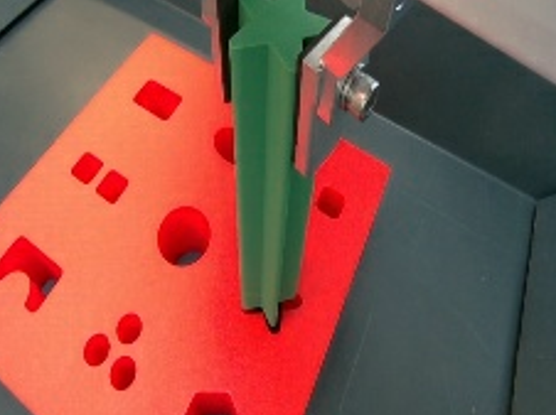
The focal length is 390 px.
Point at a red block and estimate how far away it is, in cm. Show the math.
Location: (102, 293)
Endpoints: (10, 194), (318, 370)
Apparent span = sqrt((318 - 10)**2 + (370 - 194)**2) = 355 px
Real span ~ 22.9 cm
Distance = focal length * real span / apparent span = 390 * 22.9 / 355 = 25.2 cm
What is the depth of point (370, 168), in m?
0.291
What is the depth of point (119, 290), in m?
0.242
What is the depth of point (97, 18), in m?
0.436
